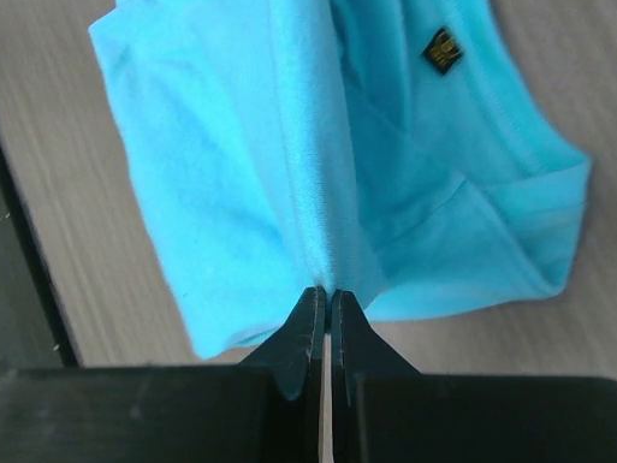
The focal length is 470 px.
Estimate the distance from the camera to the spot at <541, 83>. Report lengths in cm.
~21.3 cm

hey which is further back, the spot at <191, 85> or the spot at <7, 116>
the spot at <7, 116>

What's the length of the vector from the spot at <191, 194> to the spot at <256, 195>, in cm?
~4.2 cm

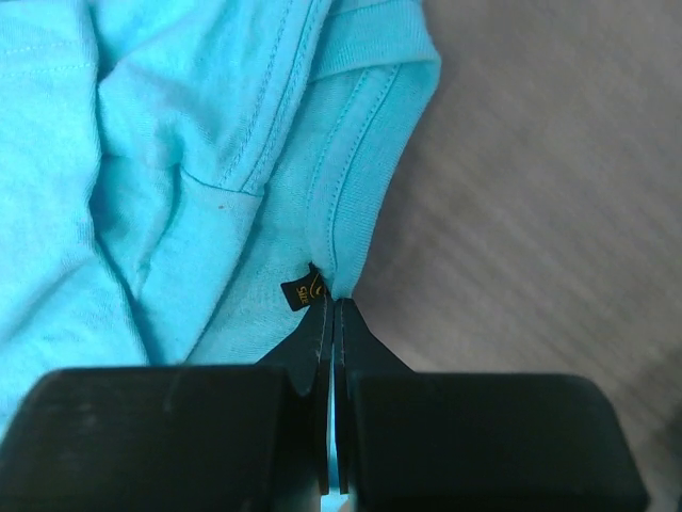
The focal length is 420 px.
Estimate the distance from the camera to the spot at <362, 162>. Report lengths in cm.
~13.2 cm

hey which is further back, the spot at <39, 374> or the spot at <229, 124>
the spot at <39, 374>

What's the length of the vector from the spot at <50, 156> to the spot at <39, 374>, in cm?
~8.0 cm

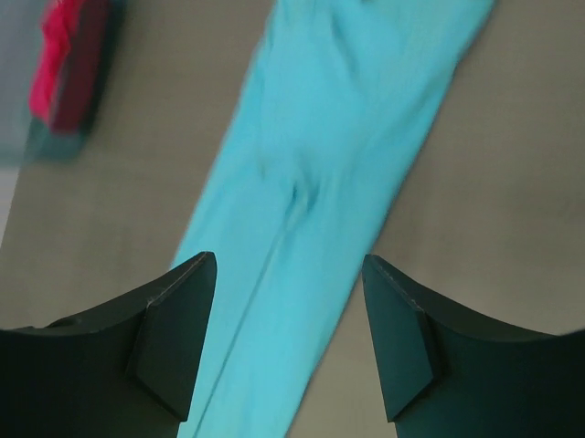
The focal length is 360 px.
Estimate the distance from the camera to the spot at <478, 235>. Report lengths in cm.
~30.1 cm

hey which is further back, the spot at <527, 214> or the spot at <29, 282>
the spot at <29, 282>

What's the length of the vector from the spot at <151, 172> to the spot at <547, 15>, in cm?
~46.2 cm

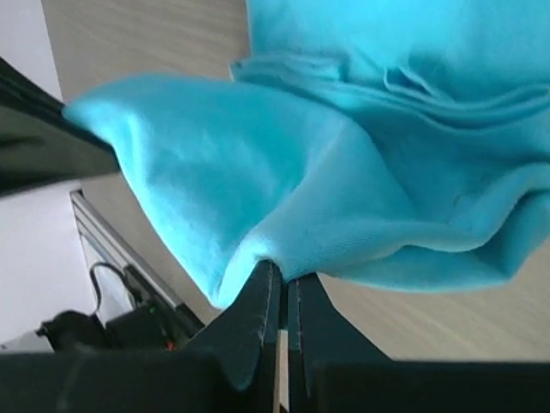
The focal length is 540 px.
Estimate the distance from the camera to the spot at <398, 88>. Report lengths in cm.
~23.7 cm

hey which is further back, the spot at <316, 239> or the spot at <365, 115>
the spot at <365, 115>

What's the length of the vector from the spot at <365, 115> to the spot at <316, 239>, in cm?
~13.0 cm

